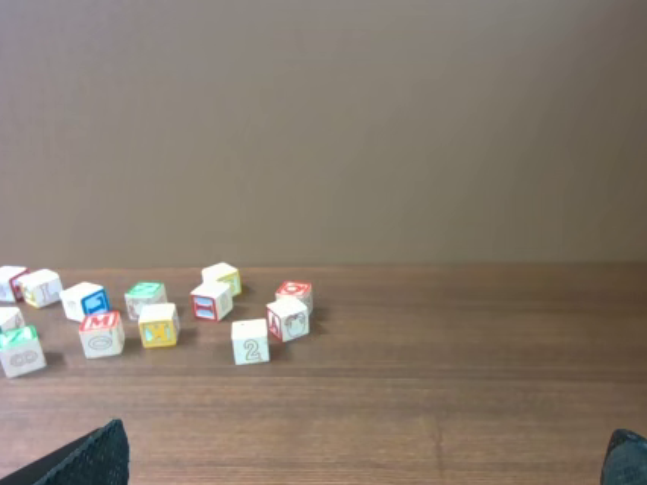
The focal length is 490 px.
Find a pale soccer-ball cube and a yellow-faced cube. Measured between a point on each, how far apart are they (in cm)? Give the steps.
Pale soccer-ball cube: at (251, 344), depth: about 43.2 cm
Yellow-faced cube: at (160, 313), depth: about 46.2 cm
Offset across the image: about 9.6 cm
Depth offset = 46.2 - 43.2 = 3.0 cm
Distance = sqrt(offset across the image^2 + depth offset^2) = sqrt(9.6^2 + 3.0^2) = 10.1 cm
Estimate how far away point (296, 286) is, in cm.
50.7
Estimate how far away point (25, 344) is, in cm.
42.0
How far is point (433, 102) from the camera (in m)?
0.558
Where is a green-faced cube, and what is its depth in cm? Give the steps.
Pixel: (17, 342)
Edges: (13, 331), (27, 373)
Apparent size = sqrt((27 - 13)^2 + (373 - 331)^2) = 44 px
Real size: about 3.8 cm
Distance from the camera = focal length * real size / apparent size = 490 * 3.8 / 44 = 42.3 cm
